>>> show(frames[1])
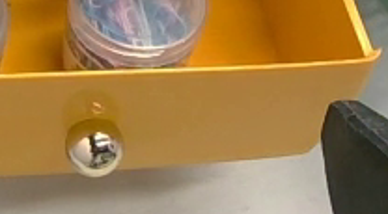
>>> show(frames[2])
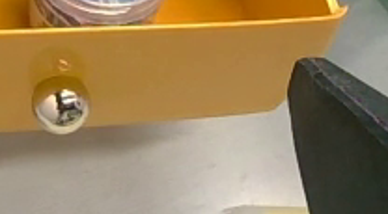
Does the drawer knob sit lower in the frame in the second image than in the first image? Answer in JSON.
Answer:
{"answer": "no"}
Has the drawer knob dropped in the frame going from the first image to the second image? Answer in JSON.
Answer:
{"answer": "no"}
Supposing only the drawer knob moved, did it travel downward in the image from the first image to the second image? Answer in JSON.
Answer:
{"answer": "no"}
